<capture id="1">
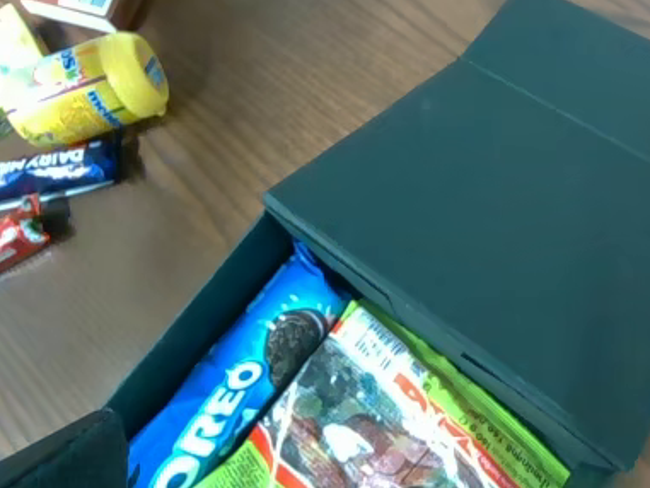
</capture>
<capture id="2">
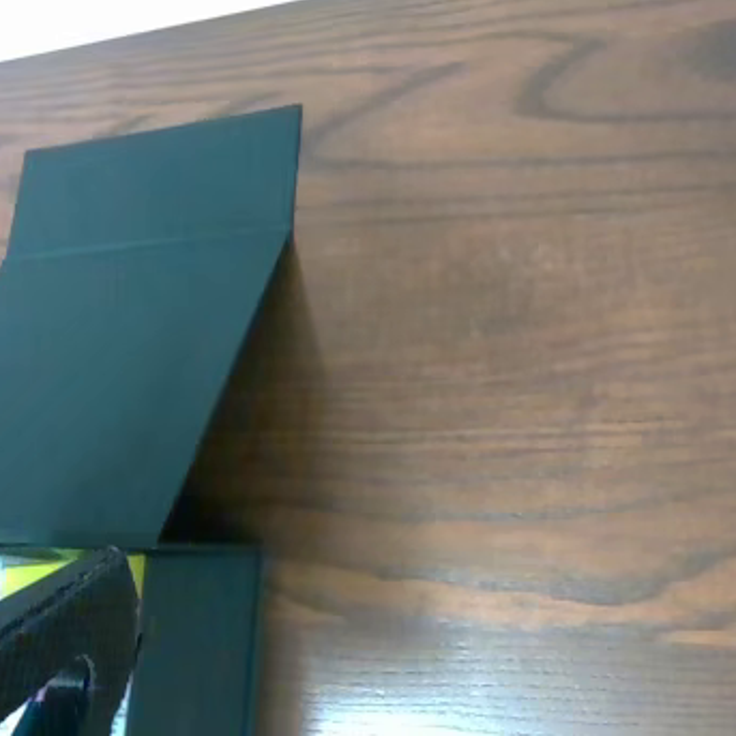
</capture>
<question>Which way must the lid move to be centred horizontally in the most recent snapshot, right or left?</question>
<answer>right</answer>
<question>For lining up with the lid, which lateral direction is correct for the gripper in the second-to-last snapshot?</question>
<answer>right</answer>
